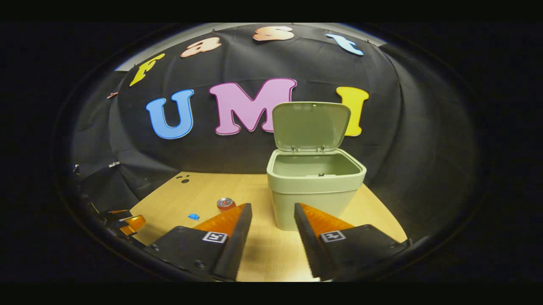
Input: camera to the point at [320, 118] distance pls
Output: 0.314 metres
Input: camera to the point at [213, 226] distance pls
Output: 0.087 metres
Input: camera to the point at [358, 232] distance pls
Output: 0.060 metres
Input: camera to the point at [282, 212] distance pls
Output: 0.303 metres
Input: camera to the point at [195, 224] distance pls
Output: 0.382 metres
Input: camera to the point at [228, 110] distance pls
Output: 0.489 metres
